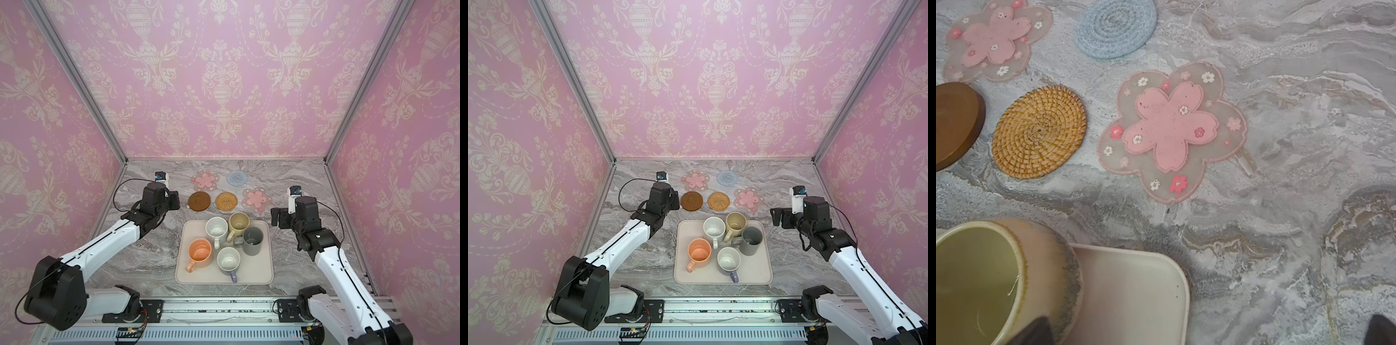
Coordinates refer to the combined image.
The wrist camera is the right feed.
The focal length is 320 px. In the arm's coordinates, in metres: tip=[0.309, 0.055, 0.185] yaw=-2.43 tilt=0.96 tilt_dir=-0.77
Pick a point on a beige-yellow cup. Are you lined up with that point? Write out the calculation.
Beige-yellow cup: at (964, 293)
Where the gripper would land, going straight down: (1233, 332)
Offset right in the picture ~ -0.193 m
Offset up in the picture ~ 0.025 m
Picture right, in the arm's axes = (cos(yaw), sin(yaw)) = (cos(-2.43), sin(-2.43)) = (-0.757, -0.653)
Picture up, in the arm's axes = (-sin(yaw), cos(yaw)) = (0.653, -0.757)
Move = offset right * picture right + offset up * picture up = -0.193 * (-0.757, -0.653) + 0.025 * (0.653, -0.757) = (0.162, 0.107) m
Target = tip + move = (0.309, 0.055) + (0.162, 0.107) = (0.471, 0.162) m
Length of the move = sqrt(0.162**2 + 0.107**2) = 0.194 m
Lined up (within 0.02 m)? 0.194 >= 0.02, so no
